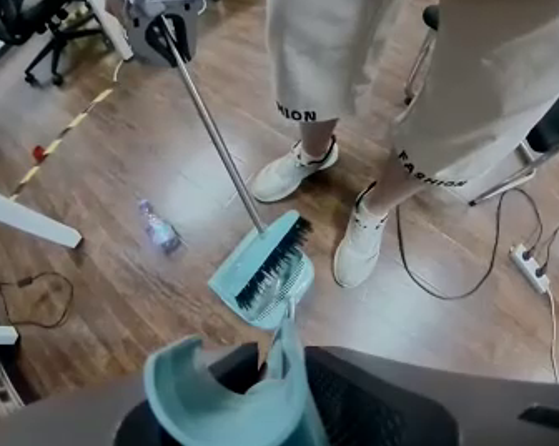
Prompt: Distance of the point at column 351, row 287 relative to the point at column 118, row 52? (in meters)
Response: around 1.508 meters

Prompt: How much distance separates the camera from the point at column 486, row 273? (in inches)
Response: around 26.1 inches

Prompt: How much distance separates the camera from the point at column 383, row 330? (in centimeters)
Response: around 63.8 centimeters

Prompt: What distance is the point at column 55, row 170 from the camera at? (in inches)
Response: around 34.1 inches

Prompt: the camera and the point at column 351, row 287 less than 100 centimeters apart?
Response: yes

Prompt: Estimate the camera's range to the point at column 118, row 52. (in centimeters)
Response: around 100.4 centimeters

